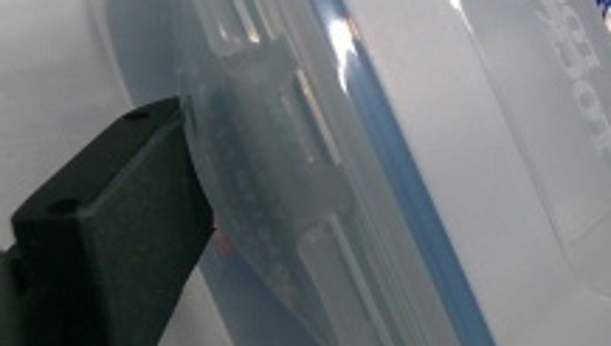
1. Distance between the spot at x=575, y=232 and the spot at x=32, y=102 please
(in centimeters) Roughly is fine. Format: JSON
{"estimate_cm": 10}
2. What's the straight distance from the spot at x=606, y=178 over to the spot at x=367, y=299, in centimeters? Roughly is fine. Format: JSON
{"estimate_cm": 5}
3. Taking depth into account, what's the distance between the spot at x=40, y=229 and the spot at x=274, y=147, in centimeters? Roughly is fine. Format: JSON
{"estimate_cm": 3}
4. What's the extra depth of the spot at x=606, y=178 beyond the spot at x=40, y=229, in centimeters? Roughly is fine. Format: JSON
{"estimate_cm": 3}
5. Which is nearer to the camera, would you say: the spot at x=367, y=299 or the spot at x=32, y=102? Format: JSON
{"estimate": "spot at x=367, y=299"}
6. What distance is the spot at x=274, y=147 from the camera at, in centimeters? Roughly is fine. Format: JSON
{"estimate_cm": 8}
